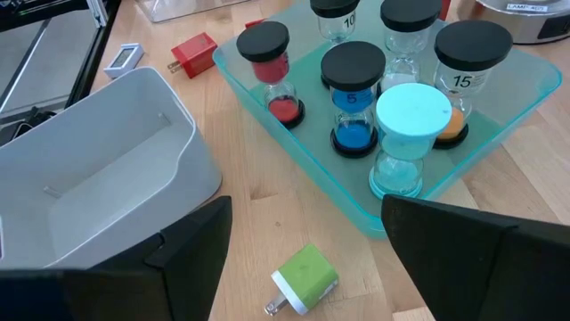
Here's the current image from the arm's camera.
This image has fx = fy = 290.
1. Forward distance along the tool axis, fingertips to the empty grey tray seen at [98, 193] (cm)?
19.1
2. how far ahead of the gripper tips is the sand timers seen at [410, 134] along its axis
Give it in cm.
6.8
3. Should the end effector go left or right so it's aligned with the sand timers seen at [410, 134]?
right
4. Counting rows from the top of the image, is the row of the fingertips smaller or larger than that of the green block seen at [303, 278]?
smaller
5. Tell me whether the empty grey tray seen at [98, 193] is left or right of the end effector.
left
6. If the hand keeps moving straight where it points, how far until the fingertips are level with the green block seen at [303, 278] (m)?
0.063
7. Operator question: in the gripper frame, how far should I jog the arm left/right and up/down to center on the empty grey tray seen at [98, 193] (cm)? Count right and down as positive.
(-21.9, 9.2)
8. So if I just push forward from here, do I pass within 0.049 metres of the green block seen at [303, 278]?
no
